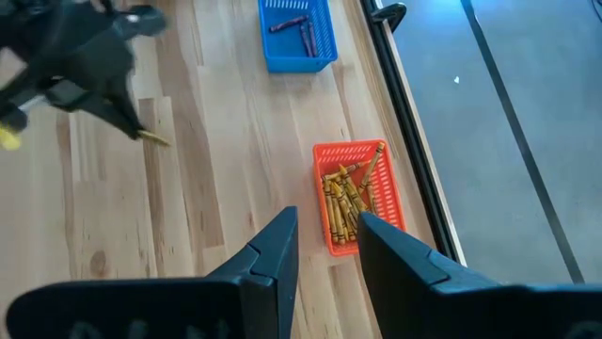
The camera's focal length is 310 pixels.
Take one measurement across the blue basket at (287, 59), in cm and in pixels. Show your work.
Real span ≈ 12.5 cm
Edges: (262, 36), (334, 36)
Span in pixels = 334 - 262 = 72 px
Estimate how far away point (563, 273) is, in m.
1.579
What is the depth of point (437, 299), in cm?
5.6
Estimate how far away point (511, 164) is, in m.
1.692
